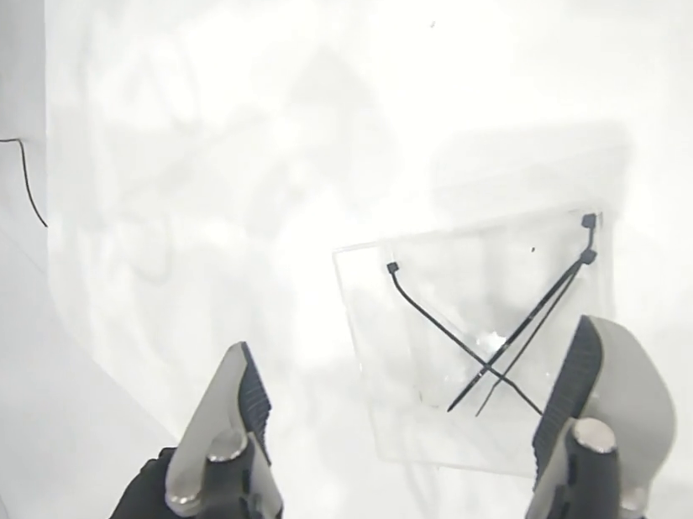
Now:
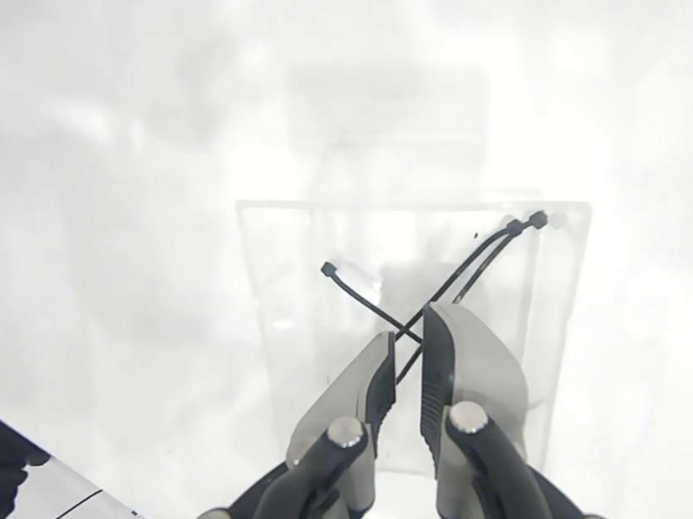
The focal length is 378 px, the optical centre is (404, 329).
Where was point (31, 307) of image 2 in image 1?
[195, 360]
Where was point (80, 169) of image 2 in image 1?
[214, 264]
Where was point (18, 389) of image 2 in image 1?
[190, 419]
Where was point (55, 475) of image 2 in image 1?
hidden
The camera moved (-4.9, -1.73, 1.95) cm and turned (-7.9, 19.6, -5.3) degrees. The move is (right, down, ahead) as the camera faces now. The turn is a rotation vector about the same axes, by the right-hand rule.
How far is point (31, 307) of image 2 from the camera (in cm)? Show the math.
In image 1: (195, 360)
Lens distortion: small
Without the rotation = (195, 360) rotated by (7.9, -19.6, 5.3) degrees = (-25, 276)
Parallax in x = -25 - 31 = -56 px
Pixels from centre = -25 - 404 = -429 px
Depth = (focal length * move right - pixels from centre * move ahead) / parallax = (378 * (-4.9) - (-429) * 1.95) / (-56) = (-1852.2 - (-836.55)) / (-56) = -1015.65 / (-56) = 18.1 cm
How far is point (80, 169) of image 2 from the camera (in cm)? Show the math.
In image 1: (214, 264)
Lens distortion: small
Without the rotation = (214, 264) rotated by (7.9, -19.6, 5.3) degrees = (7, 149)
Parallax in x = 7 - 80 = -73 px
Pixels from centre = 7 - 404 = -397 px
Depth = (focal length * move right - pixels from centre * move ahead) / parallax = (378 * (-4.9) - (-397) * 1.95) / (-73) = (-1852.2 - (-774.15)) / (-73) = -1078.05 / (-73) = 14.8 cm
